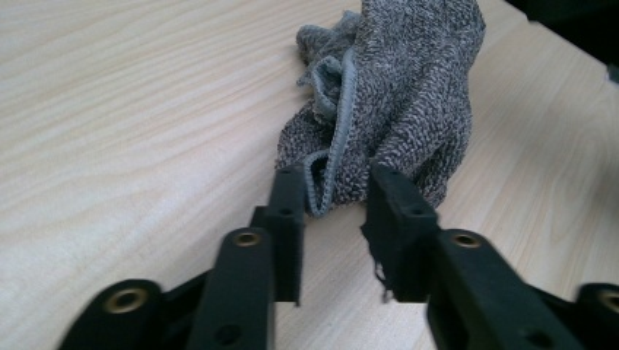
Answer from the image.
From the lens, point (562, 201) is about 231 millimetres away.
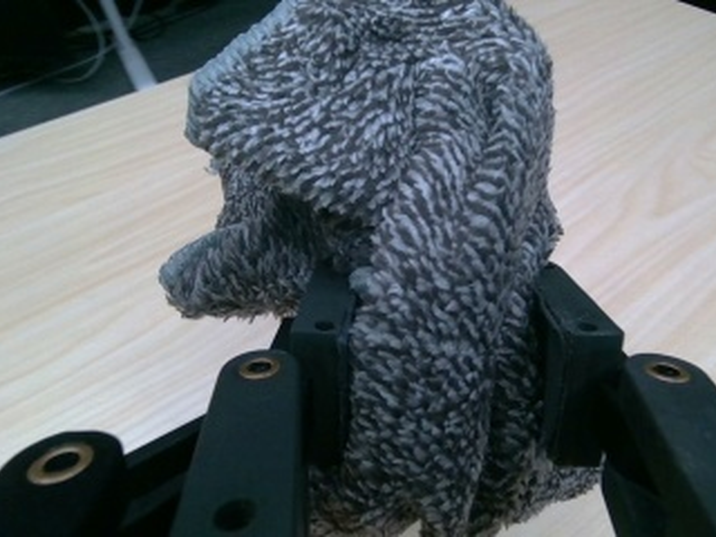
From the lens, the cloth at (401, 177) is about 75 millimetres away.
